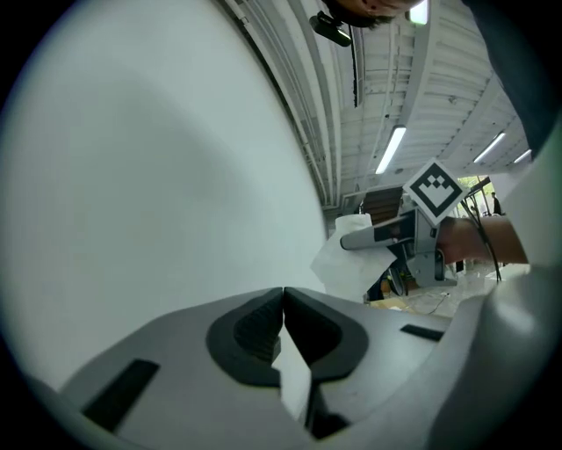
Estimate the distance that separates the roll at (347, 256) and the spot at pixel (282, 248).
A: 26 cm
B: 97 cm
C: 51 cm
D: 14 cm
A
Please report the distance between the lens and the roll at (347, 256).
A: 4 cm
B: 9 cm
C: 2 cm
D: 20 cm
D
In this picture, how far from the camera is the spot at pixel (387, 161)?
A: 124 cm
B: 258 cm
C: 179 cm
C
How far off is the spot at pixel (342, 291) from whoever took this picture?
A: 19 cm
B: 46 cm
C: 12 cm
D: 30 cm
A
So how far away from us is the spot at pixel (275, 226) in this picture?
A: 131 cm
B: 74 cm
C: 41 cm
C
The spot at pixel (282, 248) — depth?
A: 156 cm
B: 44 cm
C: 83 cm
B
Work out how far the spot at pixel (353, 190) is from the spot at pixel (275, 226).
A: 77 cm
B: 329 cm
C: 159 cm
B
